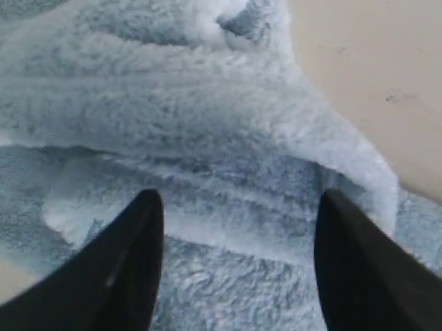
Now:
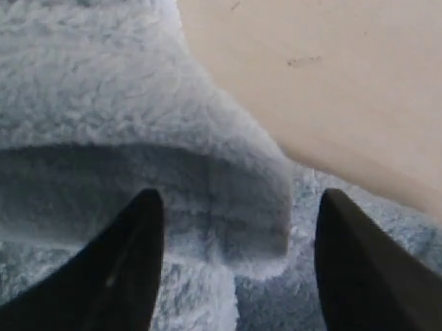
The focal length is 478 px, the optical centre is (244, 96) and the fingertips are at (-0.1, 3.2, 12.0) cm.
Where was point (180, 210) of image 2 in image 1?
[298, 217]
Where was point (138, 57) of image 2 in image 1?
[284, 91]
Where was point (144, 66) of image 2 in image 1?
[289, 97]
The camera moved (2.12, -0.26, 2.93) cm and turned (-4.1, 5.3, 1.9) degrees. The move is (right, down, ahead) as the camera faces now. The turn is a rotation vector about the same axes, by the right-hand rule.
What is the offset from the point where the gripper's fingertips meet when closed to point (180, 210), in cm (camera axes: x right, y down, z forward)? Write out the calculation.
Match in image 1: (298, 217)
Lens distortion: small
Without the rotation = (298, 217) rotated by (4.1, -5.3, -1.9) degrees = (256, 179)
Parallax in x = 256 - 180 = 76 px
Pixels from centre = 256 - 244 = 12 px
Depth = (focal length · move right - pixels from centre · move ahead) / parallax = (478 · 2.12 - 12 · 2.93) / 76 = (1013.36 - 35.16) / 76 = 978.2 / 76 = 12.9 cm
Right of the camera = (x - centre x) · depth / focal length = (180 - 244) · 12.9 / 478 = -1.7 cm
Down from the camera = (y - centre y) · depth / focal length = (210 - 96) · 12.9 / 478 = 3.1 cm
From the fingertips = (right, down, depth) - fingertips = (-1.7, 3.1, 12.9) - (-0.1, 3.2, 12.0) = (-1.6, -0.1, 0.9) cm
Would closing now pinch that exact spot? maybe
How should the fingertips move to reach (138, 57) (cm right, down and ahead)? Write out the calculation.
Match in image 1: (284, 91)
Lens distortion: small
Without the rotation = (284, 91) rotated by (4.1, -5.3, -1.9) degrees = (239, 56)
Parallax in x = 239 - 138 = 101 px
Pixels from centre = 239 - 244 = -5 px
Depth = (focal length · move right - pixels from centre · move ahead) / parallax = (478 · 2.12 - (-5) · 2.93) / 101 = (1013.36 - (-14.65)) / 101 = 1028.01 / 101 = 10.2 cm
Right of the camera = (x - centre x) · depth / focal length = (138 - 244) · 10.2 / 478 = -2.3 cm
Down from the camera = (y - centre y) · depth / focal length = (57 - 96) · 10.2 / 478 = -0.8 cm
From the fingertips = (right, down, depth) - fingertips = (-2.3, -0.8, 10.2) - (-0.1, 3.2, 12.0) = (-2.2, -4.0, -1.8) cm
Would closing now pinch that exact spot? no
